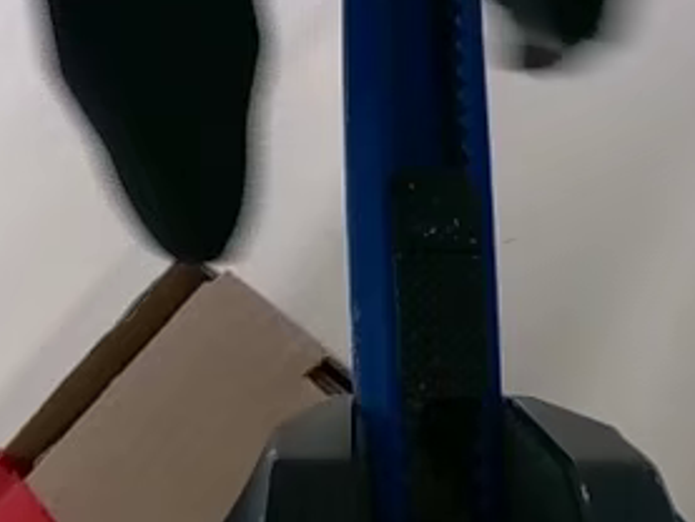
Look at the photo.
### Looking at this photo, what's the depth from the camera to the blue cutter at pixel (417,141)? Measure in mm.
Maybe 104 millimetres.

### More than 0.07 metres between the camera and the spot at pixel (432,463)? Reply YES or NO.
YES

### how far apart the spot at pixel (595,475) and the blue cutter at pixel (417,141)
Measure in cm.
Estimated: 4.3 centimetres.

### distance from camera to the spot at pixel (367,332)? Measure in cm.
I'd estimate 9.6 centimetres.

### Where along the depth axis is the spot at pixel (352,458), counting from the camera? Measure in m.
About 0.081 metres from the camera.

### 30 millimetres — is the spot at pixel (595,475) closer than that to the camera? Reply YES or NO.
NO

